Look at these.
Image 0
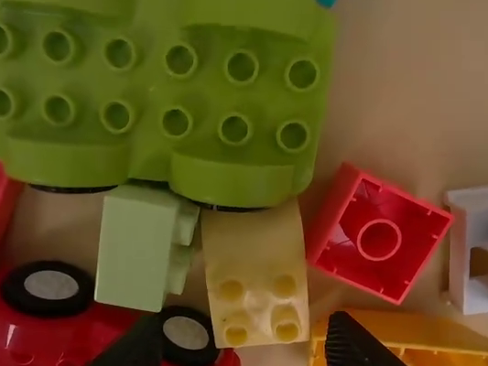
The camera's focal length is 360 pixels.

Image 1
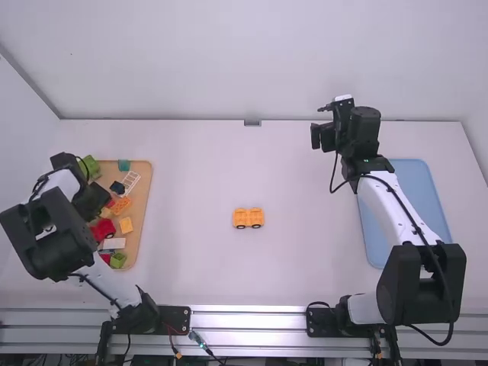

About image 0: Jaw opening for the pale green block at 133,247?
~3 cm
